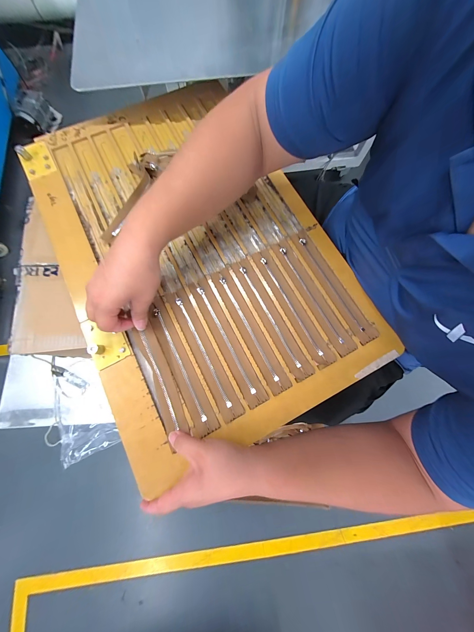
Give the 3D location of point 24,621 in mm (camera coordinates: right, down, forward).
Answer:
(-825, 1187, 793)

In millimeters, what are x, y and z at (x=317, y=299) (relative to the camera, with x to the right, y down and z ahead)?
(138, -28, 348)

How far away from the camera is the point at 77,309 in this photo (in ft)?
1.112

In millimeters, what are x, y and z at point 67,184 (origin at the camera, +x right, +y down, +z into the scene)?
(-328, -255, 395)

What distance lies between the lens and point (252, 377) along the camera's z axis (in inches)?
12.50

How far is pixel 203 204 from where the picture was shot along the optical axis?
0.294 metres

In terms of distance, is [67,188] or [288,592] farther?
[288,592]

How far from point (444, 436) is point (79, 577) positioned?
1454 mm

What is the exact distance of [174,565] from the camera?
0.881 m

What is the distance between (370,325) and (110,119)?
2.130ft

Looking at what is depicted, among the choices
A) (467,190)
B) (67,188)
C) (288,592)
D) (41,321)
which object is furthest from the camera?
(288,592)

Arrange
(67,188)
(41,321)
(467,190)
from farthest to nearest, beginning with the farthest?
(67,188)
(41,321)
(467,190)

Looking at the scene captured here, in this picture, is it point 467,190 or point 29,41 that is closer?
point 467,190

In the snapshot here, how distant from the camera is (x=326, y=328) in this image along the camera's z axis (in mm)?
337

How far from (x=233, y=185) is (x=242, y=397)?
1.042ft

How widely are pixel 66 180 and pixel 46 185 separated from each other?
3.5 cm

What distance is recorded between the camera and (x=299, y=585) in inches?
43.20

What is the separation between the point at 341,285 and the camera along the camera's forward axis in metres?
0.353

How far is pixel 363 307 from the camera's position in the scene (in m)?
0.341

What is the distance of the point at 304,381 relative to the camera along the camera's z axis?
31.4cm

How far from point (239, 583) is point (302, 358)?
1.422 metres

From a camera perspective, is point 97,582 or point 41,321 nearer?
point 41,321

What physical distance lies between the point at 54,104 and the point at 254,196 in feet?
6.770
